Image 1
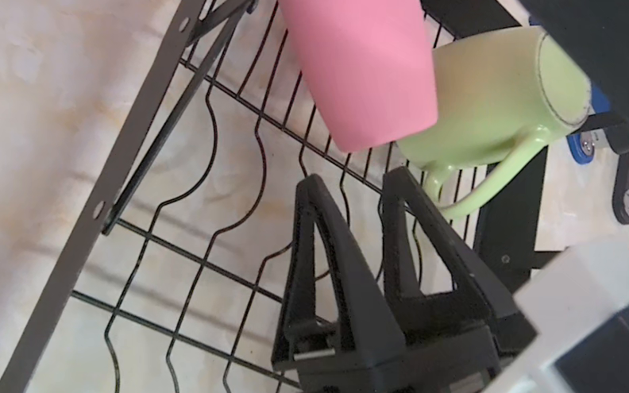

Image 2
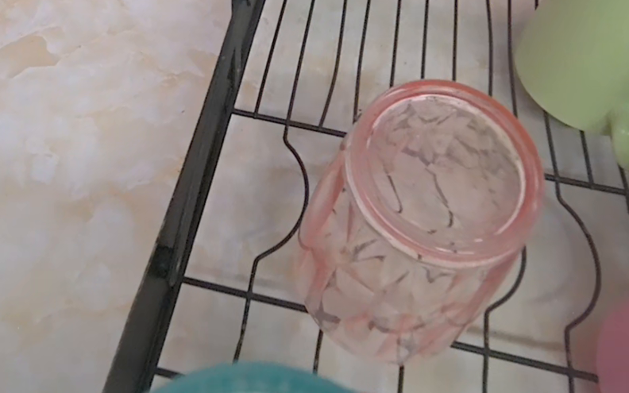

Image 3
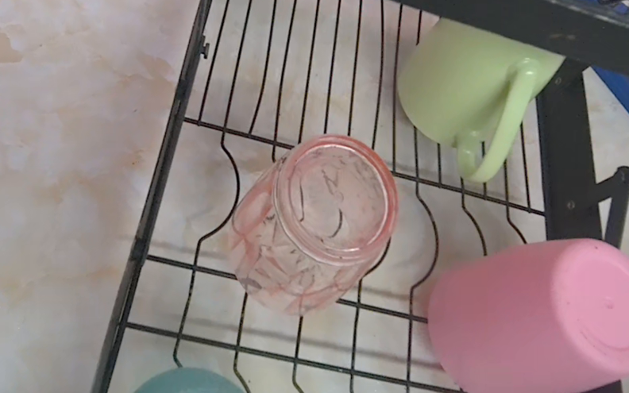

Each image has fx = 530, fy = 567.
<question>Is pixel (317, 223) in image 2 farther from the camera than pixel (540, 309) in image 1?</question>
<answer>Yes.</answer>
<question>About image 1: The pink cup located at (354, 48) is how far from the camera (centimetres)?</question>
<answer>26.6 cm.</answer>
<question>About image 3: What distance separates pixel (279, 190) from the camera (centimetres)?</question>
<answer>25.8 cm.</answer>
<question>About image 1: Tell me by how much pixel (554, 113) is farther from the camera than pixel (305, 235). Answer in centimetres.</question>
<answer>7.6 cm.</answer>
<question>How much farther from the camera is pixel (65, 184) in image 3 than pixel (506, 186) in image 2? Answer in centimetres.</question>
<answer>15.7 cm.</answer>
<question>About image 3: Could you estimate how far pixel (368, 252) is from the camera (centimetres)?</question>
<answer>26.3 cm.</answer>
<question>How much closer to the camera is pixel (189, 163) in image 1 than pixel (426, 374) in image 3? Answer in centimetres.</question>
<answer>5.3 cm.</answer>
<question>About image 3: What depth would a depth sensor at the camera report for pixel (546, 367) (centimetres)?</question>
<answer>28.4 cm.</answer>
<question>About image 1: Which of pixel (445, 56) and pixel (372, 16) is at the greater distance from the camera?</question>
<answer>Pixel (445, 56).</answer>
